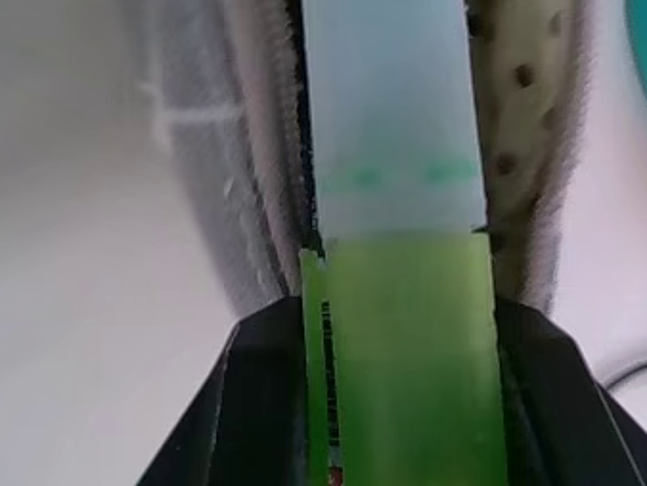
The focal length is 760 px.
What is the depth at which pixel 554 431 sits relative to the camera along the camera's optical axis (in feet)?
0.228

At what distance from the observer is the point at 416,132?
0.254 ft

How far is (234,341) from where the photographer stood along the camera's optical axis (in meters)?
0.084

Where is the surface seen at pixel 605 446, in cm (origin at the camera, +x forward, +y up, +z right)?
(6.8, -1.9, 2.6)

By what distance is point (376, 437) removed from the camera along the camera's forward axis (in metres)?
0.075

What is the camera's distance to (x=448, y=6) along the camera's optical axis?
80mm

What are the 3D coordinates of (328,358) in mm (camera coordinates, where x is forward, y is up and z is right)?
(81, -13, 1)

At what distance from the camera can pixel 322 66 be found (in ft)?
0.261

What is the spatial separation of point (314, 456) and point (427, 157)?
0.034 metres

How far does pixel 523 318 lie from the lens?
87 mm

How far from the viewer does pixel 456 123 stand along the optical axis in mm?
78

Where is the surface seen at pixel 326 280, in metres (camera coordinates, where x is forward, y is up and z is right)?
(0.078, -0.004, 0.000)

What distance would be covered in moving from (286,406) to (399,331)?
13 millimetres

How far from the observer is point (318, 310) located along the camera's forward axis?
0.083 meters
